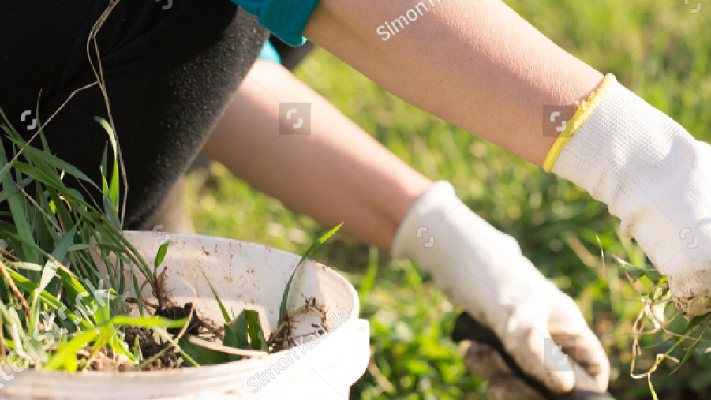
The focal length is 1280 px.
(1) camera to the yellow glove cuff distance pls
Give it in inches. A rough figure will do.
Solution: It's roughly 29 inches from the lens.
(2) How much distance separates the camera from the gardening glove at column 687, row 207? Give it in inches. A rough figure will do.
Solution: Around 29 inches.
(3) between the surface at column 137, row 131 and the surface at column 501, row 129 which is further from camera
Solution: Probably the surface at column 137, row 131.
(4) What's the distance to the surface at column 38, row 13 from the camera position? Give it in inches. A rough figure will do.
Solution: The depth is 31 inches.
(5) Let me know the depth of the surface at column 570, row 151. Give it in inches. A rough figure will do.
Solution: It's 29 inches away.
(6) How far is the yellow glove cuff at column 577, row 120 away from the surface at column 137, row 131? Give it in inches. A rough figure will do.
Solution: Looks like 12 inches.
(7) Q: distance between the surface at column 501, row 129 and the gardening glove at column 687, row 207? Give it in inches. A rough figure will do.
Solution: roughly 5 inches
